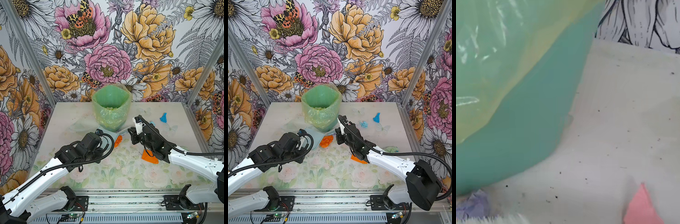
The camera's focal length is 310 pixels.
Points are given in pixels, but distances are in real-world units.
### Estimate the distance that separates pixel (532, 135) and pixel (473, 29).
0.192 m

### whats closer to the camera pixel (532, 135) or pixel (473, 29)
Pixel (473, 29)

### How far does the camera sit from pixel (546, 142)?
0.335 m

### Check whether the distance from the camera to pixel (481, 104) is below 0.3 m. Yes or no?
Yes

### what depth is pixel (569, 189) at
0.350 m

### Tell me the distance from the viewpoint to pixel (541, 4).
0.136 m

